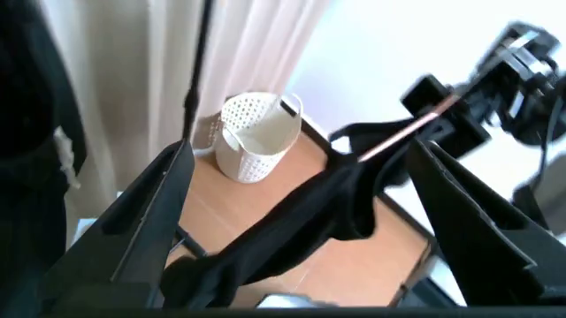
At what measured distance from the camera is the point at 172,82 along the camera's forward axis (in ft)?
2.888

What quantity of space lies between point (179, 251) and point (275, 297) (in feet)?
1.533

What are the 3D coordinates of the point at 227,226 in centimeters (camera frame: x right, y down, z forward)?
(-24.8, 31.9, 135.4)

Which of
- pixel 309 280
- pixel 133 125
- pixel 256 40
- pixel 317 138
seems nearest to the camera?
pixel 133 125

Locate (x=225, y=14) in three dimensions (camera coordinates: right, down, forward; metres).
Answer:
(-0.152, -0.399, 0.791)

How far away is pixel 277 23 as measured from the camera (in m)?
1.075

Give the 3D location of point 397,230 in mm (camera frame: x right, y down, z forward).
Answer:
(681, 420, 1667)

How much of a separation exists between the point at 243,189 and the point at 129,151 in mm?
642

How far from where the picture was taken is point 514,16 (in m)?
1.042

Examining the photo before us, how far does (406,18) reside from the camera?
49.11 inches

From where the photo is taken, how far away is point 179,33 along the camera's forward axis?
73.1 cm

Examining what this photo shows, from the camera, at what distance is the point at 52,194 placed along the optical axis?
474 millimetres

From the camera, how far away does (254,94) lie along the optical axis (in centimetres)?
145.4

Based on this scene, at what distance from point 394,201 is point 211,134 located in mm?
1121

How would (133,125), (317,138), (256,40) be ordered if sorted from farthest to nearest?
(317,138), (256,40), (133,125)

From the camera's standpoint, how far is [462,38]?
3.817 ft

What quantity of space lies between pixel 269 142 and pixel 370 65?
2.154 feet

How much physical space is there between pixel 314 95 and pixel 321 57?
0.237 meters

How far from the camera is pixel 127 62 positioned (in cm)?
65.3

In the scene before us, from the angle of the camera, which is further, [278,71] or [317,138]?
[317,138]

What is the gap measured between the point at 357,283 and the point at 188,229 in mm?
855

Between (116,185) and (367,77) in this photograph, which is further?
(367,77)

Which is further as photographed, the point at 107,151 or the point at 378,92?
the point at 378,92
